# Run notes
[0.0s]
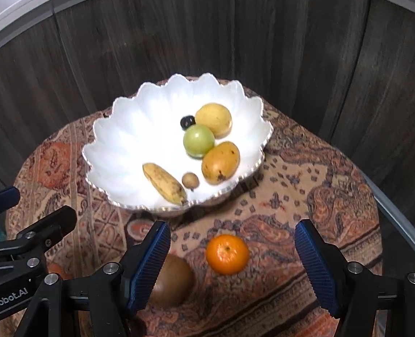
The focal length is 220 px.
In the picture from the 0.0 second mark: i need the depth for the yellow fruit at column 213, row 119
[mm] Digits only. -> 341
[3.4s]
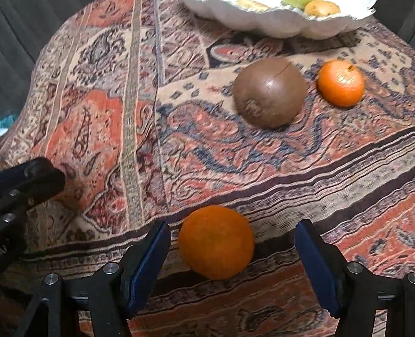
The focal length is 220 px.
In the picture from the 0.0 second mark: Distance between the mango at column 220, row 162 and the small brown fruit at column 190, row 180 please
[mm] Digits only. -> 48
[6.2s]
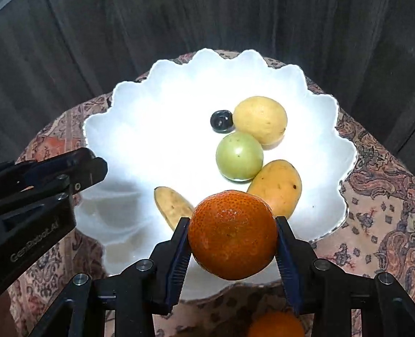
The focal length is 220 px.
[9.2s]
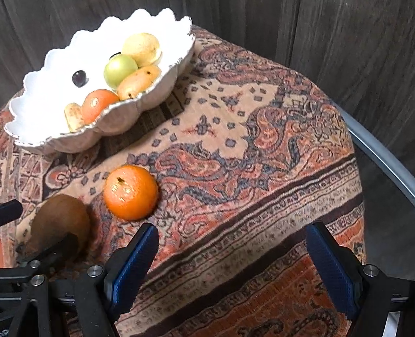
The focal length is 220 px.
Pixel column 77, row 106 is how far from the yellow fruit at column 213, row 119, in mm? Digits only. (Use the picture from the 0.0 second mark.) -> 398
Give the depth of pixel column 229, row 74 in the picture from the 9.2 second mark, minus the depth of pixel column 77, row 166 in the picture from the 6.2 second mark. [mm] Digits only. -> 139
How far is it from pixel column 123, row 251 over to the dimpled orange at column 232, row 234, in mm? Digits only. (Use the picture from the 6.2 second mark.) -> 128
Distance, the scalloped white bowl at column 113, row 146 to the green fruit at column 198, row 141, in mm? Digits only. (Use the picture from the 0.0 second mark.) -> 149
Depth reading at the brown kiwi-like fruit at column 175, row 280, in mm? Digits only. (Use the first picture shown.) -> 205
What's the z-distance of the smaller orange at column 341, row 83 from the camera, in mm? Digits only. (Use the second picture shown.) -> 160
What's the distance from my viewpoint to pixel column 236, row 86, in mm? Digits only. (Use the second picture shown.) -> 161
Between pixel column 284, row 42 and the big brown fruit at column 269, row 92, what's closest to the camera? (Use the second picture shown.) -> big brown fruit at column 269, row 92
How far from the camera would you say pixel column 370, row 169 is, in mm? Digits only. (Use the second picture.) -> 156
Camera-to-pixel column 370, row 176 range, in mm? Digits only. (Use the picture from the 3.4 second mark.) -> 154
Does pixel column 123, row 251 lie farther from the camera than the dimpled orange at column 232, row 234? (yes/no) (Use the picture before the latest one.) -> yes
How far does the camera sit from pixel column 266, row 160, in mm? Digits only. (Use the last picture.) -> 204
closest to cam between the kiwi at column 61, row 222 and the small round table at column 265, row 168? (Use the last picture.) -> kiwi
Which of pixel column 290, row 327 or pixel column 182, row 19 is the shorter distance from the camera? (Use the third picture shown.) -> pixel column 290, row 327
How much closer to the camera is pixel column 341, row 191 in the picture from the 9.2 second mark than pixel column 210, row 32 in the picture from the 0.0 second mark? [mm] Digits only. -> 348
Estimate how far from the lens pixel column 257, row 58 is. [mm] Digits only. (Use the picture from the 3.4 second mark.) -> 214
